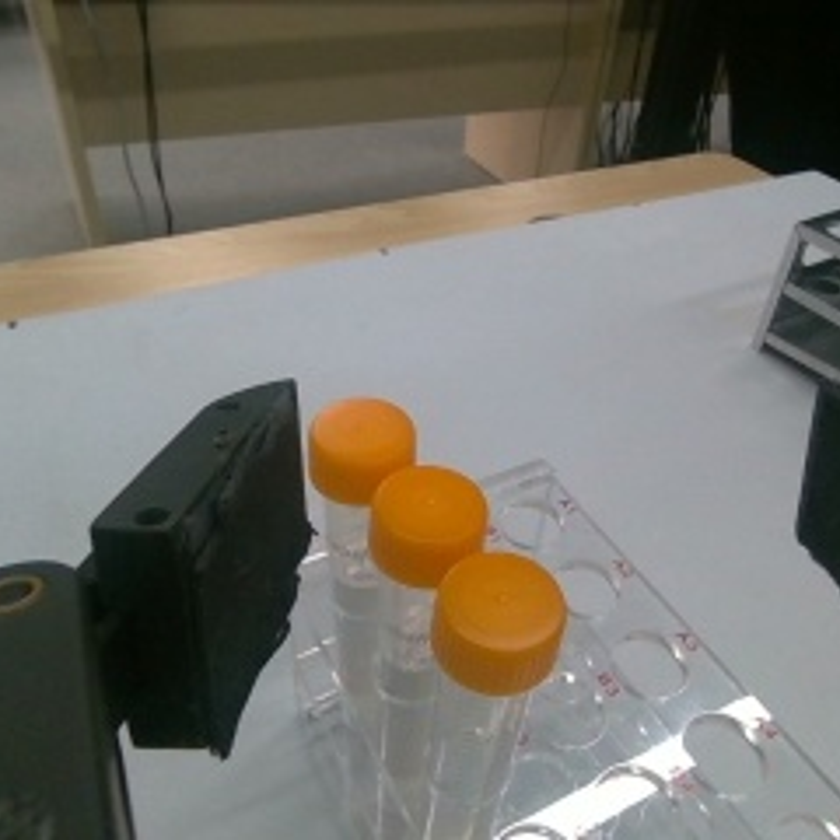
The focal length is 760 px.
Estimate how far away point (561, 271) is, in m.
0.46
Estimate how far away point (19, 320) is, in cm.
36.7
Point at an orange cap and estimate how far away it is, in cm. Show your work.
Position in the image: (498, 621)
Edge pixels: (498, 554), (498, 694)
Size in pixels = 694 - 554 = 140 px
Actual size ≈ 2.2 cm
Distance from the camera = focal length · actual size / size in pixels = 760 · 2.2 / 140 = 11.9 cm
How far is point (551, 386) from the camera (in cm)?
36.7
